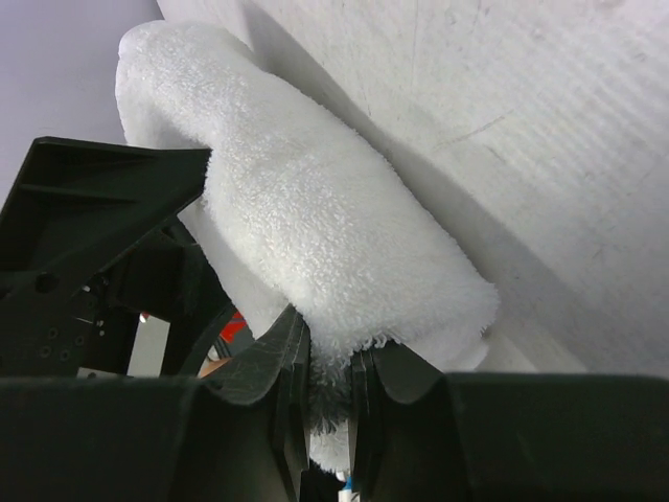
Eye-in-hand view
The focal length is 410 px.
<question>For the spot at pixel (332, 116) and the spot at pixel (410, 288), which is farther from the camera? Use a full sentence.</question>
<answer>Between the spot at pixel (332, 116) and the spot at pixel (410, 288), the one lying at greater depth is the spot at pixel (332, 116).</answer>
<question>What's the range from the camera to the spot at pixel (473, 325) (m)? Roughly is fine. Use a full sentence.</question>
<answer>The spot at pixel (473, 325) lies at roughly 0.13 metres from the camera.</answer>
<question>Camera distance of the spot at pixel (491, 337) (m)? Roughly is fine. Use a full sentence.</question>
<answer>The camera is separated from the spot at pixel (491, 337) by 0.15 metres.</answer>
